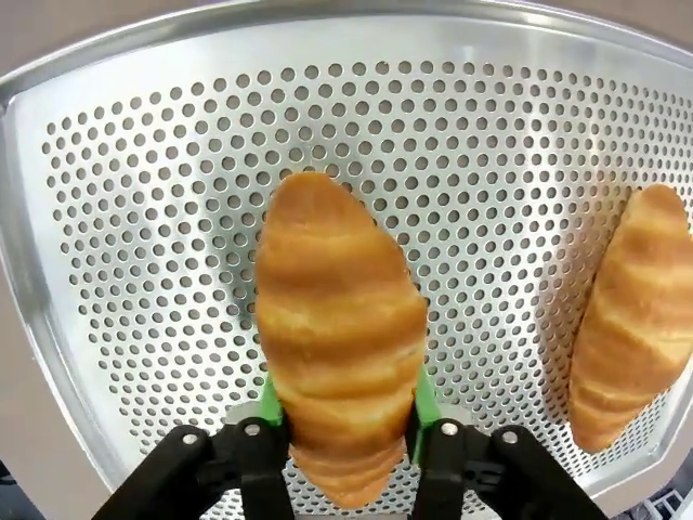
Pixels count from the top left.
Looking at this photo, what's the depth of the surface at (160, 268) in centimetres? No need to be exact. 14 cm
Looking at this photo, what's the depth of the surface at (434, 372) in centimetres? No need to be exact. 17 cm
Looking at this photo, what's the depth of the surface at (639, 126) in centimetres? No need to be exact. 14 cm
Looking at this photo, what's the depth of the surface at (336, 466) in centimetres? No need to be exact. 12 cm
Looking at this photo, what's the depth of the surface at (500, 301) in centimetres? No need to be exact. 16 cm
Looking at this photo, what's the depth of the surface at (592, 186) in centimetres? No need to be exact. 15 cm
